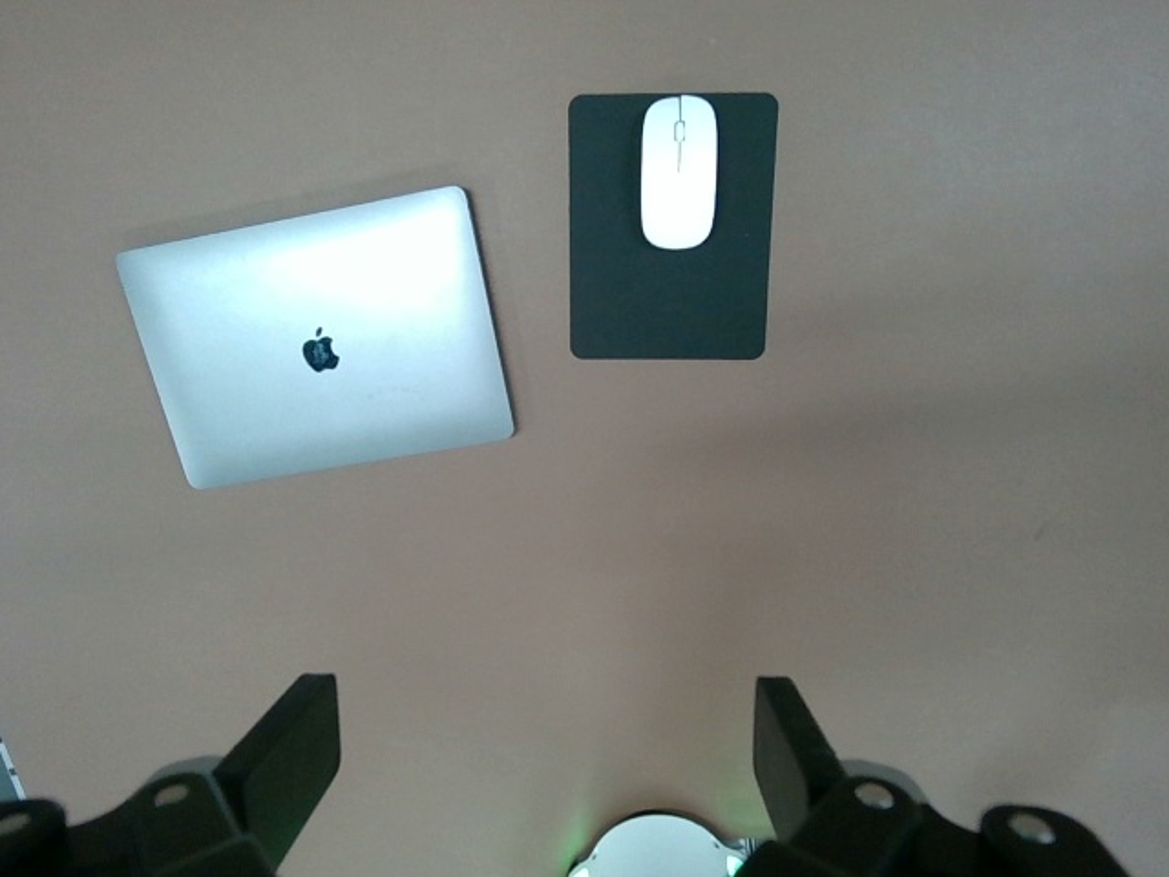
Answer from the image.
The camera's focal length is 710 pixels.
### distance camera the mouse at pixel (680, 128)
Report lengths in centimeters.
Around 54.1 cm

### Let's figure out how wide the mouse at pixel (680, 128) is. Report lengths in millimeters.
Around 57 mm

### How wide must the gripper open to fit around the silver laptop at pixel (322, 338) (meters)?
Around 0.212 m

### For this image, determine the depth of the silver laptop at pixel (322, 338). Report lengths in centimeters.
Around 60.4 cm

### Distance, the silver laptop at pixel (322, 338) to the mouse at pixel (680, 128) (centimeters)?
Around 34.1 cm

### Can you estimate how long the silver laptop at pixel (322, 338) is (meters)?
Around 0.304 m

